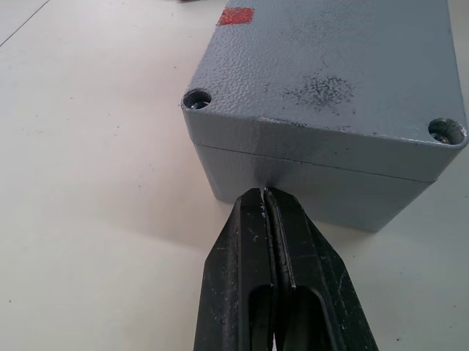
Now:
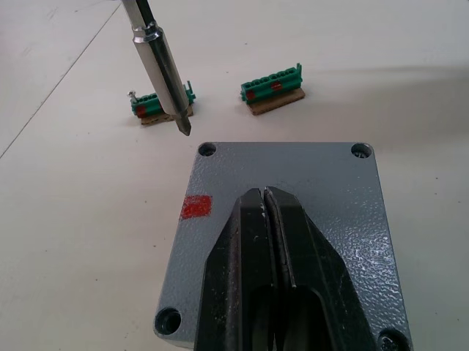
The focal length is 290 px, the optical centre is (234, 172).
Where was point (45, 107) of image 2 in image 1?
out of view
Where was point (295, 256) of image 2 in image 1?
on the gripper
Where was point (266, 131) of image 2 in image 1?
hidden
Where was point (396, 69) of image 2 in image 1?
out of view
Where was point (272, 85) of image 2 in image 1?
out of view
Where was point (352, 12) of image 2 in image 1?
out of view
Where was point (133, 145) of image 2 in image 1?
[168, 20]
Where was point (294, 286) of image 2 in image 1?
on the gripper
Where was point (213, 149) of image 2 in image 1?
out of view
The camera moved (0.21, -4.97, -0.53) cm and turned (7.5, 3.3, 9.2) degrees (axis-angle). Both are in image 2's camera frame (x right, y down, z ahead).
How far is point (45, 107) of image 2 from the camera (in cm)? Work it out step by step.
Same point in image 1: out of view, so can't triangulate
Depth ≈ 25.6 cm
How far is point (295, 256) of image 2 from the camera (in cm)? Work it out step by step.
Same point in image 1: it moves with the camera, so can't triangulate
Depth ≈ 6.4 cm
